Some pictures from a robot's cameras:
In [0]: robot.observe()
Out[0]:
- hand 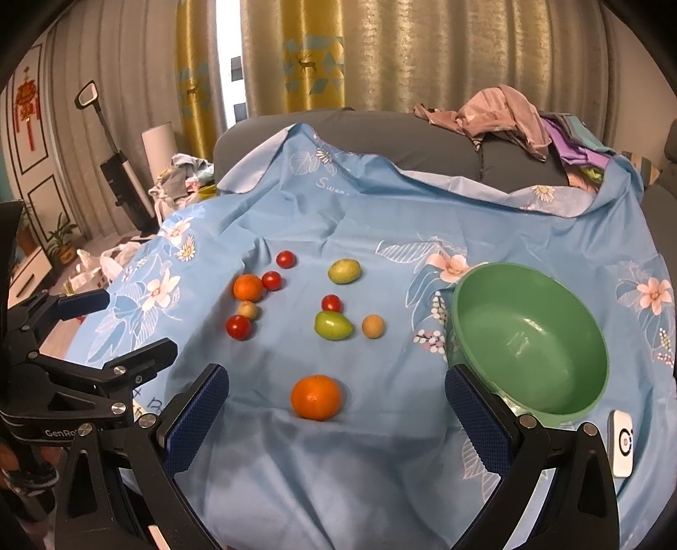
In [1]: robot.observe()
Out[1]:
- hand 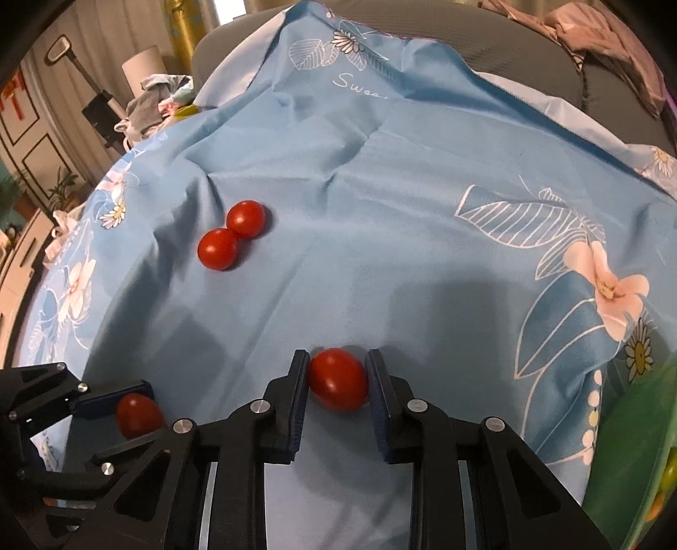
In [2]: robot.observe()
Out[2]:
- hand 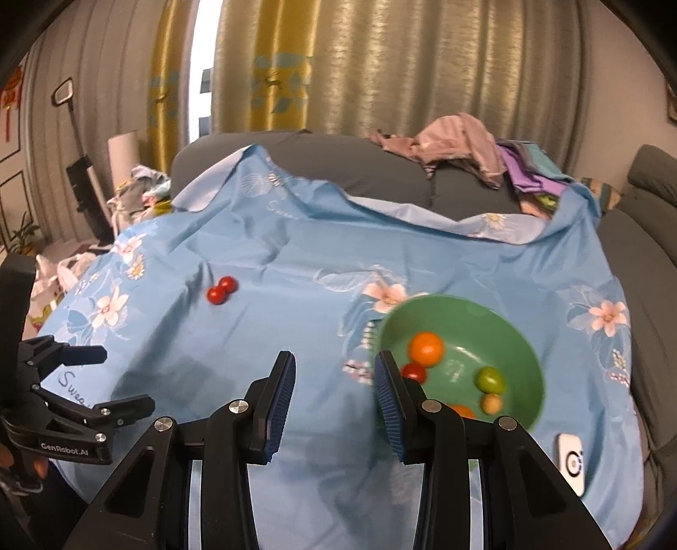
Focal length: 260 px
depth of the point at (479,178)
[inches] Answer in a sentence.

The camera sees the point at (479,178) at a depth of 22.8 inches.

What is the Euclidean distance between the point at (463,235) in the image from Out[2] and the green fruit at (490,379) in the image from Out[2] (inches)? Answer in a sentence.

The point at (463,235) in the image from Out[2] and the green fruit at (490,379) in the image from Out[2] sit about 16.7 inches from each other.

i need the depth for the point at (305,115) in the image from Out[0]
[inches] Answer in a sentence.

The distance from the camera to the point at (305,115) in the image from Out[0] is 23.9 inches.

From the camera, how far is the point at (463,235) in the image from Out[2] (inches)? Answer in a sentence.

Looking through the camera, the point at (463,235) in the image from Out[2] is about 23.2 inches away.

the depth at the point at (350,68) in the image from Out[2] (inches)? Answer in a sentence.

From where the picture was taken, the point at (350,68) in the image from Out[2] is about 29.5 inches away.

